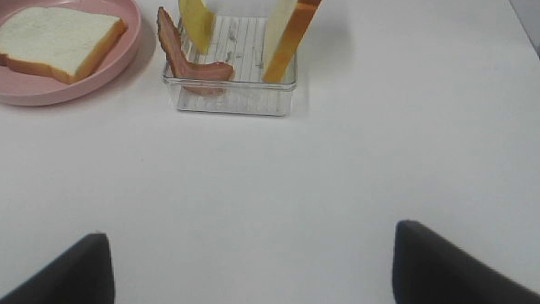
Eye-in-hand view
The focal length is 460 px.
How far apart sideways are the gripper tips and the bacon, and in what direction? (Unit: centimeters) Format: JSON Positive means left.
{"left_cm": 2.1}
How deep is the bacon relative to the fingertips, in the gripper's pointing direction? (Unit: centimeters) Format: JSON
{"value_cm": 39.2}
